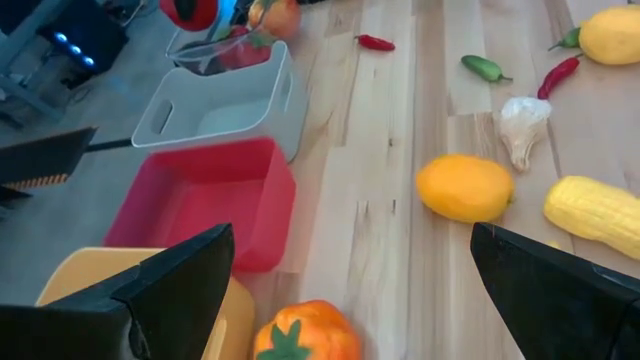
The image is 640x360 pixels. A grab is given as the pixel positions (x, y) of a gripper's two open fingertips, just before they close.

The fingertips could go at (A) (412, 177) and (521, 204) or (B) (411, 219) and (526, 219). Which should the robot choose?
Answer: A

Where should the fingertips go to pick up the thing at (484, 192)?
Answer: [[410, 195], [519, 188]]

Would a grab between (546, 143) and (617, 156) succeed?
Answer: No

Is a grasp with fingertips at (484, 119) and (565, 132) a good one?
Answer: Yes

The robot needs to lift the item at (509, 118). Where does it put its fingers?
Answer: [[482, 127], [560, 141]]

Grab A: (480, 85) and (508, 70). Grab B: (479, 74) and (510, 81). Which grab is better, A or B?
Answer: A

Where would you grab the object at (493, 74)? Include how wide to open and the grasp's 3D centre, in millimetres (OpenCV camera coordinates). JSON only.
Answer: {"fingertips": [[451, 53], [516, 85]], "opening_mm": 88, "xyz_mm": [175, -127, 355]}

